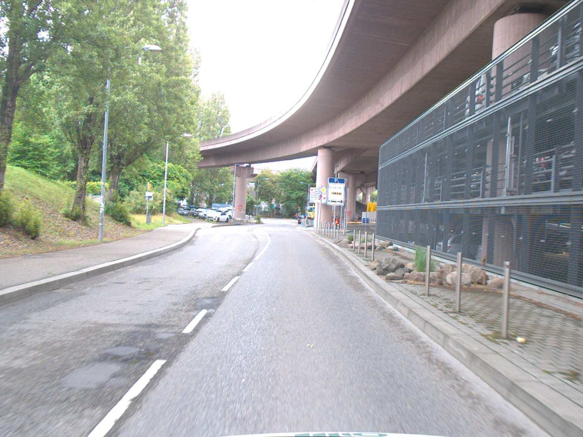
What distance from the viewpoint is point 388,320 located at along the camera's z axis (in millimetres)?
9044

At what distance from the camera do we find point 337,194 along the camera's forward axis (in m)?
46.7

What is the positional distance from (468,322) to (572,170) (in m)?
5.64

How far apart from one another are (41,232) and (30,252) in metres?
3.35

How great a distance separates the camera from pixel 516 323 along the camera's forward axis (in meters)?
8.21

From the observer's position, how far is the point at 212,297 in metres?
11.3

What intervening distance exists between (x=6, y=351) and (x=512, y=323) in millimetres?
6468

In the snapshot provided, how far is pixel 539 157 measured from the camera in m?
13.6

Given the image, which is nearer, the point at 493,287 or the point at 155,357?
the point at 155,357

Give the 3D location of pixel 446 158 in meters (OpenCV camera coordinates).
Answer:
(5.83, -2.16, 21.87)

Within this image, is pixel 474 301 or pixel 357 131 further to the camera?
pixel 357 131

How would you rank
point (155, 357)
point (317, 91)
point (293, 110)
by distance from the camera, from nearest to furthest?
1. point (155, 357)
2. point (317, 91)
3. point (293, 110)

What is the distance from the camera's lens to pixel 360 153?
76791 millimetres

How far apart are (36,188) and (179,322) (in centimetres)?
2677

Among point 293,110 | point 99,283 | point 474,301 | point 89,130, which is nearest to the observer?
point 474,301

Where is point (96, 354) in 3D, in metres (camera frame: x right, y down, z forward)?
(-2.13, 1.41, 6.52)

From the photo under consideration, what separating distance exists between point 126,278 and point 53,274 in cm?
185

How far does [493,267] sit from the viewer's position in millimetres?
16400

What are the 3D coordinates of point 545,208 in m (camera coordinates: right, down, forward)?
(5.78, -0.23, 13.22)

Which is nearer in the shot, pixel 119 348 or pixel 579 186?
pixel 119 348

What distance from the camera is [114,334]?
25.0ft

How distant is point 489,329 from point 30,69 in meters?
18.1

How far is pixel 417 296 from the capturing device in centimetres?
1064
